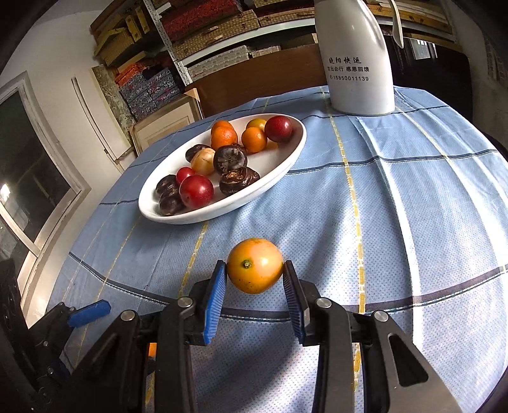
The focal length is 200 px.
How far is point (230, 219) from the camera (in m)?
0.208
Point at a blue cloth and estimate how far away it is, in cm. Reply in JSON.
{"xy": [390, 208], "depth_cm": 14.8}
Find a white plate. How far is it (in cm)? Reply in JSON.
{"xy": [272, 172], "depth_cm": 17.5}
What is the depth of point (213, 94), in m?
1.021
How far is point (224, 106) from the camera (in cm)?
106.7
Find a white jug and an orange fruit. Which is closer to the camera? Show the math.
White jug: pixel (350, 79), depth ≈ 24.8 cm
Orange fruit: pixel (254, 264), depth ≈ 11.0 cm
Compare the depths: 11.0 < 24.8
Closer: orange fruit
